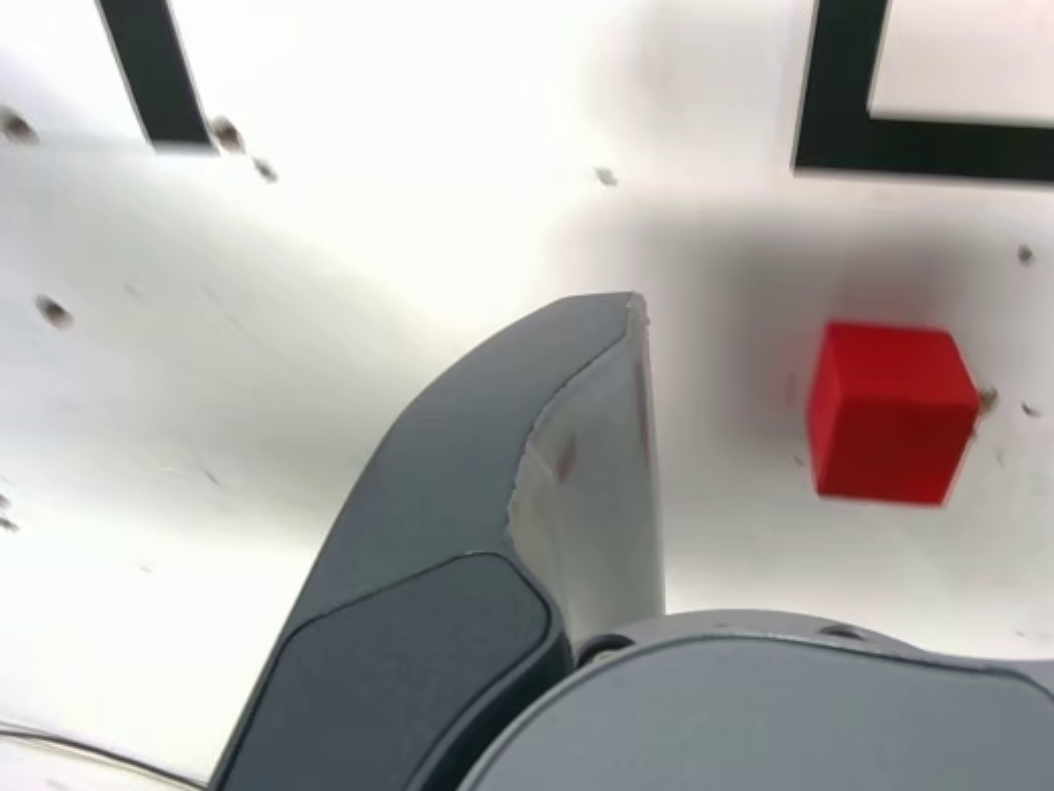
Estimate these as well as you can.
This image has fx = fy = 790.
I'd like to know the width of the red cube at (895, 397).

Close to 48 millimeters.

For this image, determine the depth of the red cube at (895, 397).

I'd say 220 millimeters.

